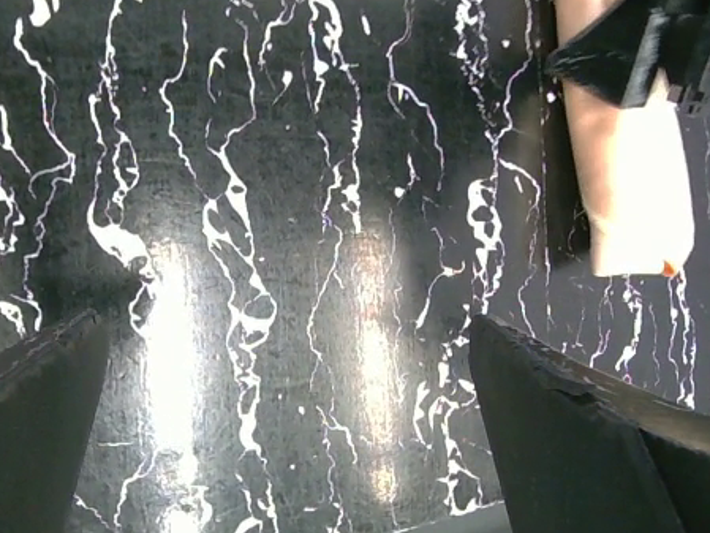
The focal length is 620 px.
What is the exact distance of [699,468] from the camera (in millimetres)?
71

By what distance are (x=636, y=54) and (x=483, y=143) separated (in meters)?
0.09

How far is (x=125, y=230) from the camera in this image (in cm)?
28.2

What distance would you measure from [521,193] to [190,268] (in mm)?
218

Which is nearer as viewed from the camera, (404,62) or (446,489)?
(404,62)

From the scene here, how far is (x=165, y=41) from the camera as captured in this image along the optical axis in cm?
28.7

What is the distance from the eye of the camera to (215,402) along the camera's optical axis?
1.005ft

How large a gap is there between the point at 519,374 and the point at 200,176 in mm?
217

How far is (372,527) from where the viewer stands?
13.95 inches

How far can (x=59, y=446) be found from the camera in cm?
11.2

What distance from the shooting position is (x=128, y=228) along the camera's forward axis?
282 mm

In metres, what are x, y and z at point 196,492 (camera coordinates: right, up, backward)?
(-0.079, -0.112, -0.303)

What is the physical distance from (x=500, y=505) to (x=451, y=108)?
24.9 centimetres

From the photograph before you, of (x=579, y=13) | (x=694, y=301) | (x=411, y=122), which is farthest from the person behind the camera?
(x=694, y=301)

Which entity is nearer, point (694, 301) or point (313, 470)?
point (313, 470)

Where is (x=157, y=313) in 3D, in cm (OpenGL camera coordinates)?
(-9.5, -2.3, -29.0)

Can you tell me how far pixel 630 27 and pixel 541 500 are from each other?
0.31m

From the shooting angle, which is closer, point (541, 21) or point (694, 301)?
point (541, 21)

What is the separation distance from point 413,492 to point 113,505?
0.17 metres

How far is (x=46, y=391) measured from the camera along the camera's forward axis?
105 mm

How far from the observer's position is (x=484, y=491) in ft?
1.29

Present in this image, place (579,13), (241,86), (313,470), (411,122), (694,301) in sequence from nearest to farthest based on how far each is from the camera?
(241,86) < (313,470) < (411,122) < (579,13) < (694,301)

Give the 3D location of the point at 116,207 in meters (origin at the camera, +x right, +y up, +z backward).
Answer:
(-0.112, 0.027, -0.279)
